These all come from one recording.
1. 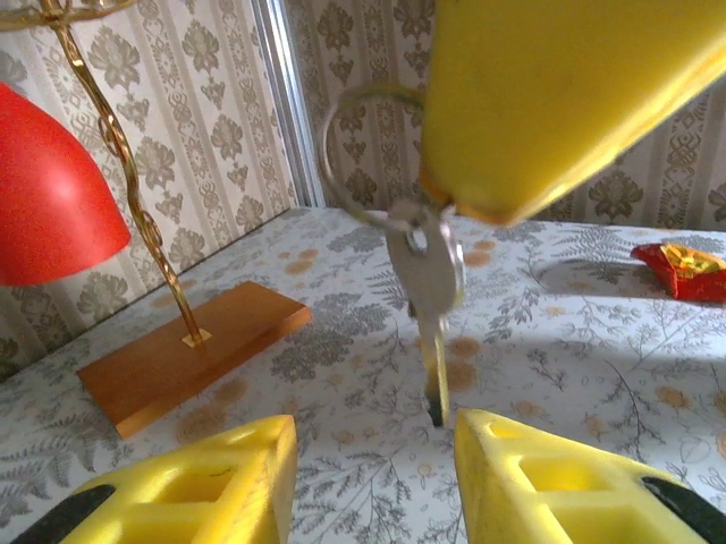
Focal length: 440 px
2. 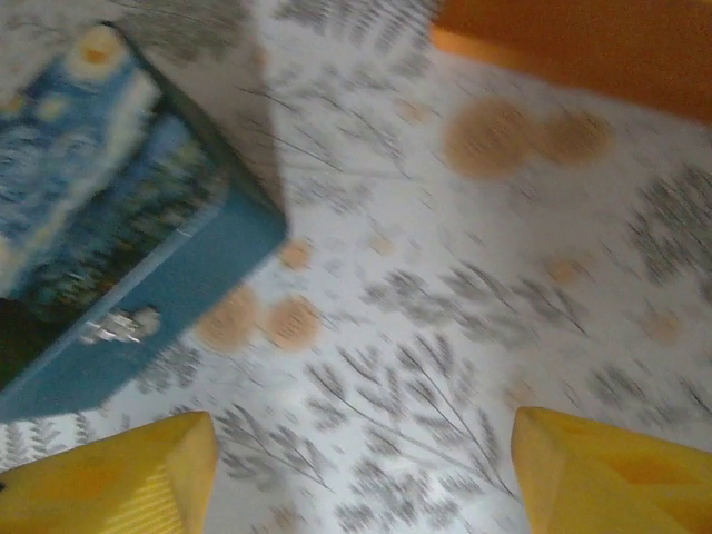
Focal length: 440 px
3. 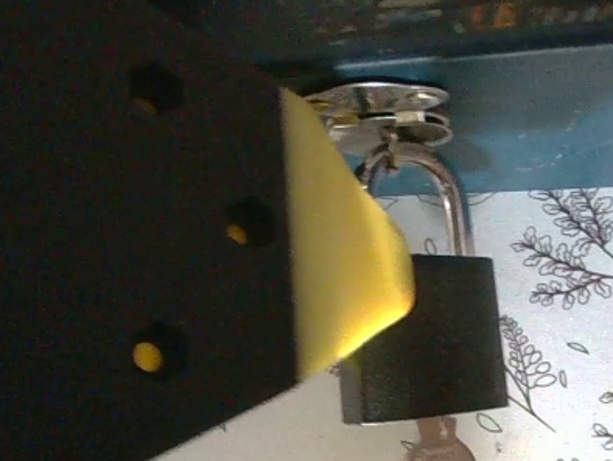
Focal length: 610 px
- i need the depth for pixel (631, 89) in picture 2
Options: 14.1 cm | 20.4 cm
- 20.4 cm
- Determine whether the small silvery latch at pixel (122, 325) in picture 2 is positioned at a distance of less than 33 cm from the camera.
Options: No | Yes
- Yes
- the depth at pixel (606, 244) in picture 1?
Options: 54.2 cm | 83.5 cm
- 54.2 cm
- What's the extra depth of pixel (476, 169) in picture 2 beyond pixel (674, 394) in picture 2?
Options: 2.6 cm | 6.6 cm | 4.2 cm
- 4.2 cm
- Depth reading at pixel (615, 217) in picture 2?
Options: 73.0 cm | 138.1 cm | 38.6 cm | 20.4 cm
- 20.4 cm
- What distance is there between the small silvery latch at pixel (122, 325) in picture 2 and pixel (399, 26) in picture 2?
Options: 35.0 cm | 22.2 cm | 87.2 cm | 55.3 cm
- 22.2 cm
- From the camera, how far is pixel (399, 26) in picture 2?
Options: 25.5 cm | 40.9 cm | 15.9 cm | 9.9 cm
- 25.5 cm
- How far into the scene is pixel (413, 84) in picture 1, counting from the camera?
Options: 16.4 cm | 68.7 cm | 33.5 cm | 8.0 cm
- 68.7 cm
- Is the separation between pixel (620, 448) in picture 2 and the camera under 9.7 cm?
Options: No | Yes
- Yes
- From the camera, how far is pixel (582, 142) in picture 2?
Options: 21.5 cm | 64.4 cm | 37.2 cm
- 21.5 cm
